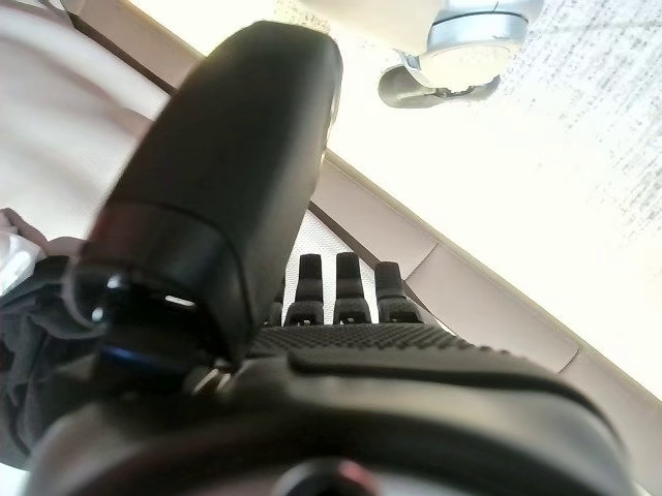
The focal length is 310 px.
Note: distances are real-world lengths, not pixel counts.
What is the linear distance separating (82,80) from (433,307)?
612 millimetres

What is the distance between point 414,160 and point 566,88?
0.866 feet

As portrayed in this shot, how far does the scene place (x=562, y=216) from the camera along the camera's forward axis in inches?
23.20

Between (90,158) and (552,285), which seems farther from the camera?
(552,285)

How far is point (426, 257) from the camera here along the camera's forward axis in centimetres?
48.0

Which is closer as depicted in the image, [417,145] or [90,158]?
[90,158]

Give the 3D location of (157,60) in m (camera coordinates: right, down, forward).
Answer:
(-0.255, -0.323, 0.545)

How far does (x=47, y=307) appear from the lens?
1.140 feet

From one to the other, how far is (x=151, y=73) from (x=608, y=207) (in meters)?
0.83

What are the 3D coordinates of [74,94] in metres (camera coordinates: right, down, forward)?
(-0.318, -0.210, 0.434)

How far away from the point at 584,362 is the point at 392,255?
0.33 meters

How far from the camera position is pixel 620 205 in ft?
1.80

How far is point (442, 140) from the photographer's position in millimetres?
622

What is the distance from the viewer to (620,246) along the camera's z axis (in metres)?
0.57

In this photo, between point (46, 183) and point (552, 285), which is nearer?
point (46, 183)

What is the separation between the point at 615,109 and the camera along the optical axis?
510mm

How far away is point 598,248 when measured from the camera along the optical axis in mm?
583

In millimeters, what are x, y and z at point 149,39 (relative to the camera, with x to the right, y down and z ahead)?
(-277, -368, 559)

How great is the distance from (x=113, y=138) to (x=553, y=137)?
71.0 cm

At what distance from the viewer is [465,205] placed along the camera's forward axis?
2.114 ft

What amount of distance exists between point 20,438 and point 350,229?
48.1 cm
